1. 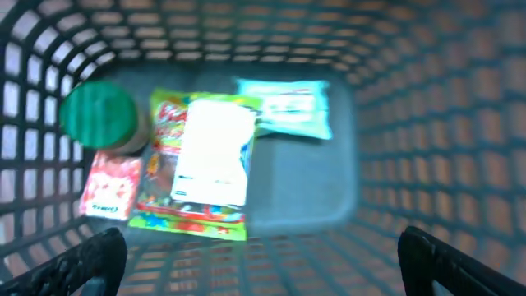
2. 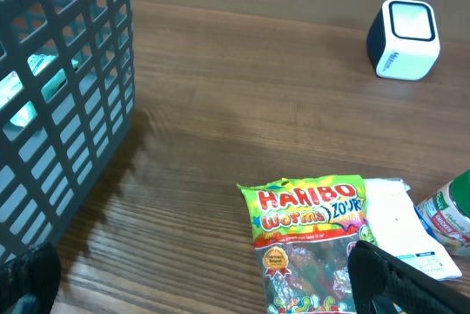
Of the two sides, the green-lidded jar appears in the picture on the right.
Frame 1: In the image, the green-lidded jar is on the left.
